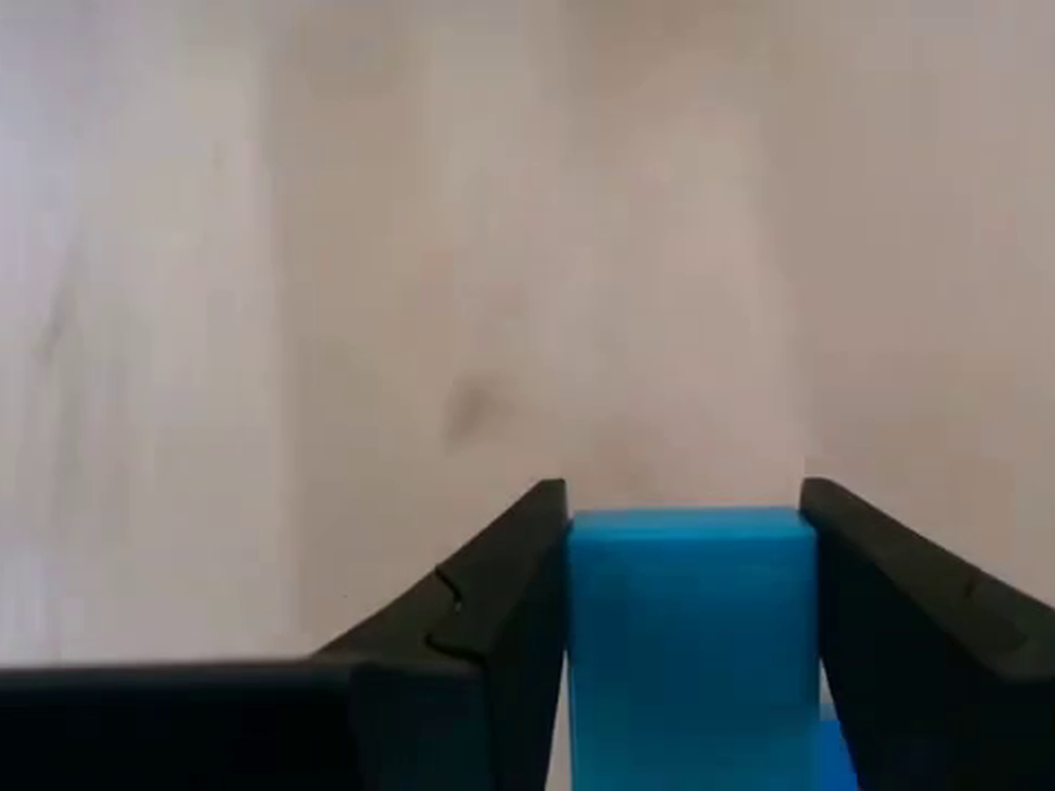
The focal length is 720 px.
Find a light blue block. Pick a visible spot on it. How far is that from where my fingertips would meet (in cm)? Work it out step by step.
Where the fingertips would meet: pixel (694, 511), depth: about 10.9 cm
Light blue block: pixel (693, 640), depth: about 8.6 cm
Forward = object depth - fingertip depth = 8.6 - 10.9 = -2.3 cm
Right of the fingertips: about -0.2 cm
Down from the fingertips: about 1.2 cm
Distance = sqrt(forward^2 + right^2 + down^2) = sqrt((-2.3)^2 + (-0.2)^2 + 1.2^2) = 2.6 cm
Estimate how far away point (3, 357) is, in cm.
18.8
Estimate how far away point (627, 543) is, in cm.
8.7
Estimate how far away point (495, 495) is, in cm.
18.3
